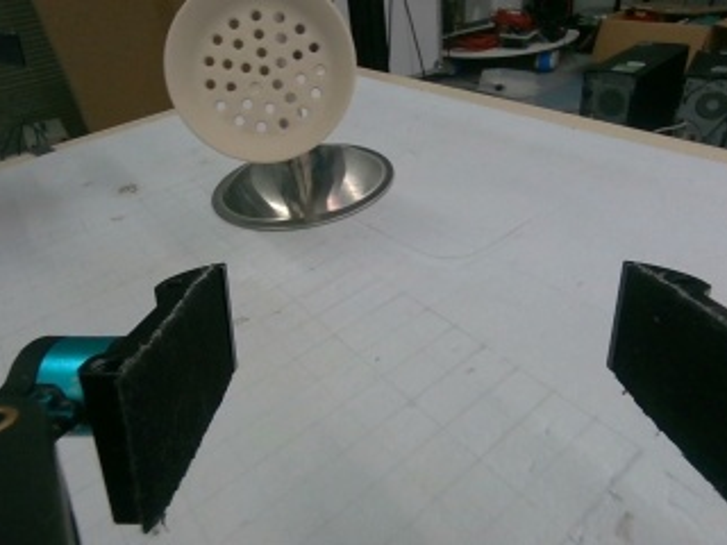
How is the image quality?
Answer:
The image is somewhat soft and grainy, with dull, muted indoor lighting.
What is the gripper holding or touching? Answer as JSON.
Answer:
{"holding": null, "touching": null}
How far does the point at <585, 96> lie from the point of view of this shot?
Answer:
1560 millimetres
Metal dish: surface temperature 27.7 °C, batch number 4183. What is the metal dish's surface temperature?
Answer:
The metal dish's surface temperature is 27.7 °C.
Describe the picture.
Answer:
An open gripper with black fingers faces a white table holding a shiny metal dish and a round beige object full of holes, with a cluttered room behind.
